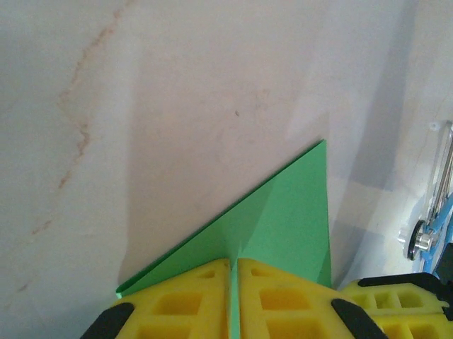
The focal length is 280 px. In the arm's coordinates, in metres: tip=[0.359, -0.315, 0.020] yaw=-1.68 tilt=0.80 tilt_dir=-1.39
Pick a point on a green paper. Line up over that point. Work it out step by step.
Green paper: at (277, 226)
Going straight down, the gripper lands at: (226, 269)
Gap right in the image ≈ 0.027 m
Gap up in the image ≈ 0.007 m
Image right, in the arm's axes = (cos(yaw), sin(yaw)) = (cos(-1.68), sin(-1.68)) = (-0.109, -0.994)
Image up, in the arm's axes = (-sin(yaw), cos(yaw)) = (0.994, -0.109)
Move = gap right × image right + gap up × image up = 0.027 × (-0.109, -0.994) + 0.007 × (0.994, -0.109) = (0.004, -0.028) m
Target = tip + move = (0.359, -0.315) + (0.004, -0.028) = (0.363, -0.343) m
Length of the move = √(0.004² + (-0.028)²) = 0.028 m
Lined up before the move (within 0.02 m)? 0.028 ≥ 0.02, so no
